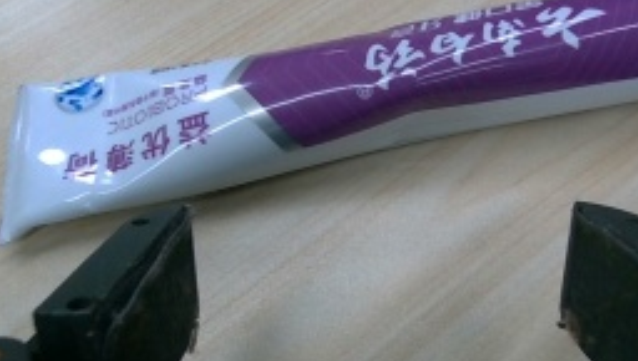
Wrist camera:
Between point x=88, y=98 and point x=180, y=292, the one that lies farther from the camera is point x=88, y=98.
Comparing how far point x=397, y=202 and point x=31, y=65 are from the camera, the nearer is point x=397, y=202.
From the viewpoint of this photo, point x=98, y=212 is 13.5 centimetres away.
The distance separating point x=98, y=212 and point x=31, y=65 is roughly 6.4 centimetres.
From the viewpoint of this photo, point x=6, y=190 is 14.1 centimetres away.
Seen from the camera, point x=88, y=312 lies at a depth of 6.4 centimetres.
